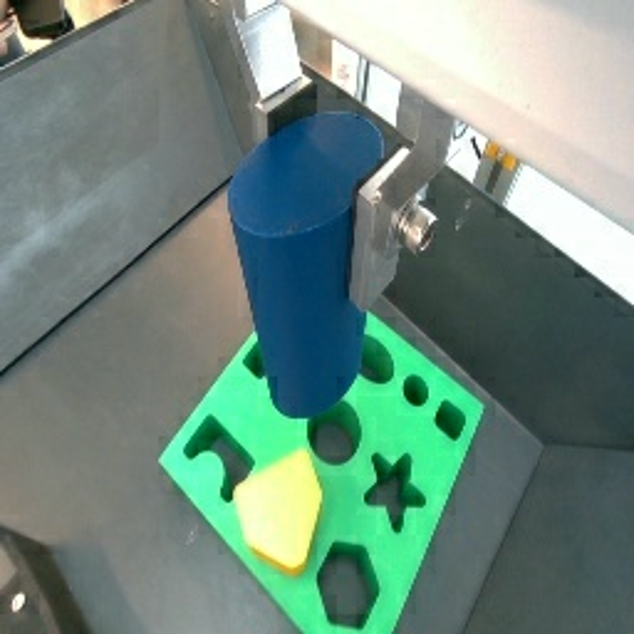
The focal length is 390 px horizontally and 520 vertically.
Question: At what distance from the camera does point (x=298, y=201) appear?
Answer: 12.3 centimeters

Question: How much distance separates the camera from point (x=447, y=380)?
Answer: 40.6 centimeters

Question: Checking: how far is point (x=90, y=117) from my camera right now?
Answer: 48.9 centimeters

